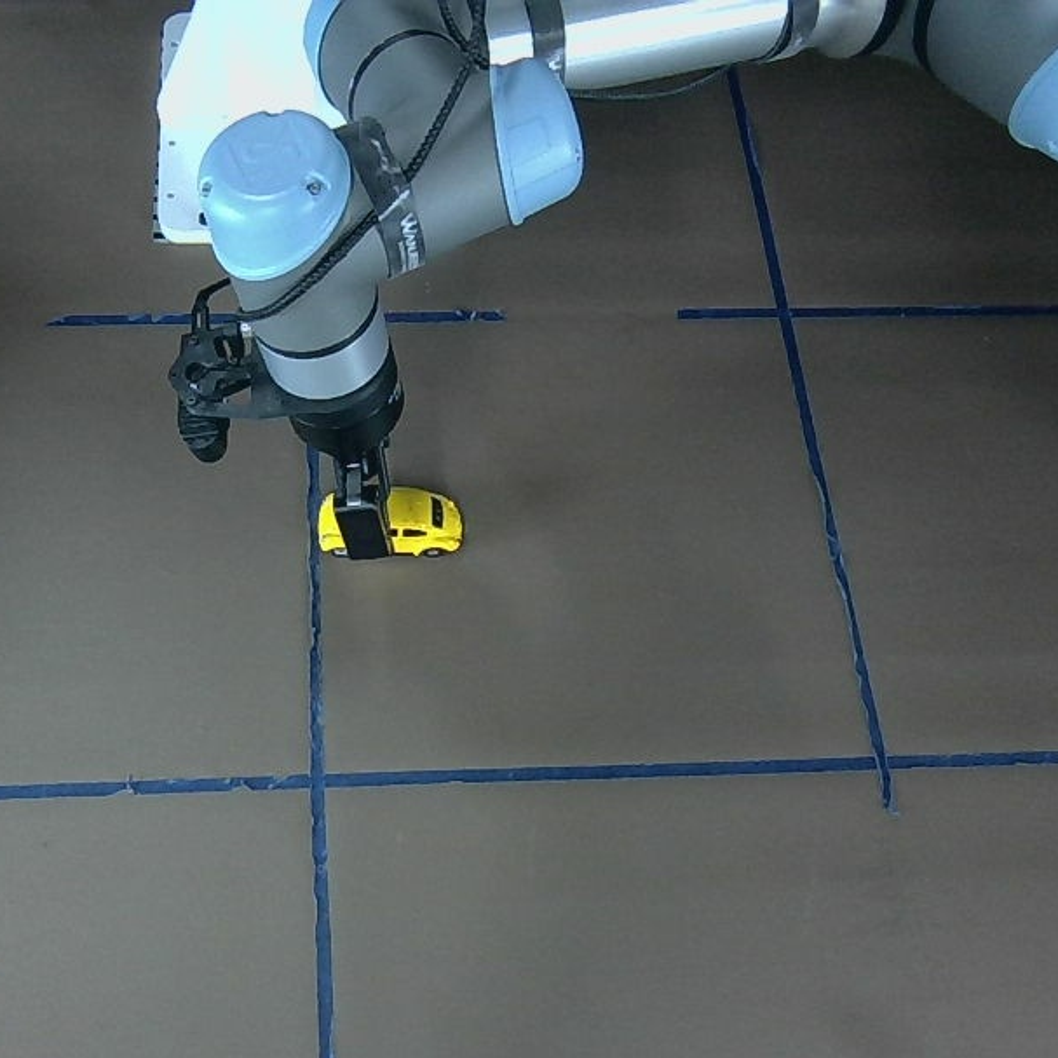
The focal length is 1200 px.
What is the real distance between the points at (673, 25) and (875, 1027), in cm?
64.2
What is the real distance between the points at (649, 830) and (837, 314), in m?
0.493
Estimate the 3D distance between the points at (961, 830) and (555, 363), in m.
0.469
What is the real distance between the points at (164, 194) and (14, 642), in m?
0.423
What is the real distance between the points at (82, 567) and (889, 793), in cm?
60.4
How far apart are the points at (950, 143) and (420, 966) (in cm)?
89.6
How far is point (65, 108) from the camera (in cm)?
107.6
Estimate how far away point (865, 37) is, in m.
0.771
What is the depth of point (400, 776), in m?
0.838
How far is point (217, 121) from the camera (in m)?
1.052
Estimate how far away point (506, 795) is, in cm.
83.6
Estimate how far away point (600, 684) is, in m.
0.875
